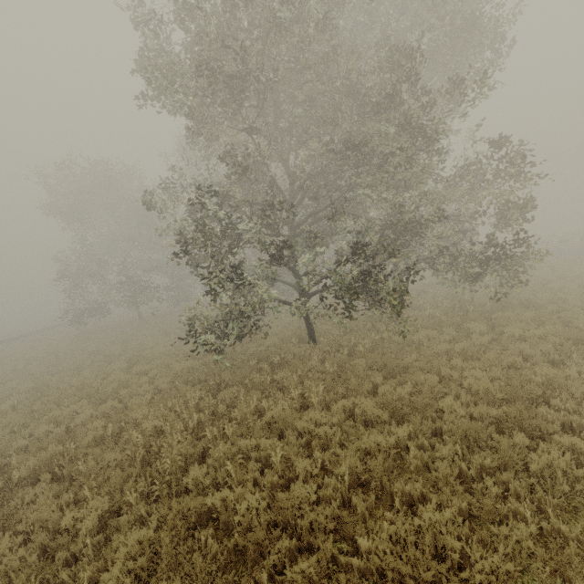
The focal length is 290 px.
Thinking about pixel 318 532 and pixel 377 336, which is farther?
pixel 377 336

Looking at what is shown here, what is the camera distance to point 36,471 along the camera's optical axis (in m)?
7.06

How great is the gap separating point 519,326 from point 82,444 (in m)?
14.2

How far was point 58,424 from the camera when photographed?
9477 mm

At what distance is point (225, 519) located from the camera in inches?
198

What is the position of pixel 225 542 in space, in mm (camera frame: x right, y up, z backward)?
(-1000, -3786, -4414)

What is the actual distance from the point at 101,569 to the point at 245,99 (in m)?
11.5

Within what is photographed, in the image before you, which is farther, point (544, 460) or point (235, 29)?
point (235, 29)

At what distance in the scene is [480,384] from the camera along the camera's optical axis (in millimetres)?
6941

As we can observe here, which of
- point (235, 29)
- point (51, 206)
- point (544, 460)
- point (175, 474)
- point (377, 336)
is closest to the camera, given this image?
point (544, 460)

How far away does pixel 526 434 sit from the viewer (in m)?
5.72

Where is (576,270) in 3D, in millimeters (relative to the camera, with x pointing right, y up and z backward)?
(17613, 1329, -18094)

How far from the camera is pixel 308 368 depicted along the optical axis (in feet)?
33.8

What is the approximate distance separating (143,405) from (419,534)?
915 centimetres

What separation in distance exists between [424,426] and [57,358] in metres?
24.4

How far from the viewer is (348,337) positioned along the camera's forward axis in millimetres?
11938

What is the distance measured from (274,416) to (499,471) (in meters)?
4.70

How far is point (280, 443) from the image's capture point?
6.55 meters

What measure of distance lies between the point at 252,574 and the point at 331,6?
1493 cm

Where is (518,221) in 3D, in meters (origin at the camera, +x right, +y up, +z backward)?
(9.84, 3.07, -12.67)

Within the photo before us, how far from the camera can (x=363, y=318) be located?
16.2m

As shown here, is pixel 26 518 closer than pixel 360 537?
No

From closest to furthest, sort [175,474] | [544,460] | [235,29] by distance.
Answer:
[544,460], [175,474], [235,29]
